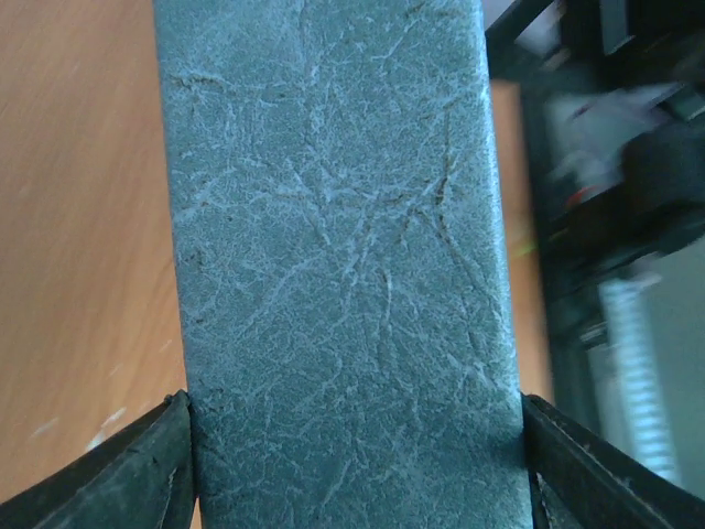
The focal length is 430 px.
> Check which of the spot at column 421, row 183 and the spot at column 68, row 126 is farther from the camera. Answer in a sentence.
The farther one is the spot at column 68, row 126.
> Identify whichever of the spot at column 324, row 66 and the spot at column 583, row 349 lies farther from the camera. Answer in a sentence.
My answer is the spot at column 583, row 349.
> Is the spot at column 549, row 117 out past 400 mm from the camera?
yes
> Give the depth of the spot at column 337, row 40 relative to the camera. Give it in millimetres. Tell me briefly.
Looks like 80 mm.
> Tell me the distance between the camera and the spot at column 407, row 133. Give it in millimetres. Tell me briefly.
Close to 81 mm.
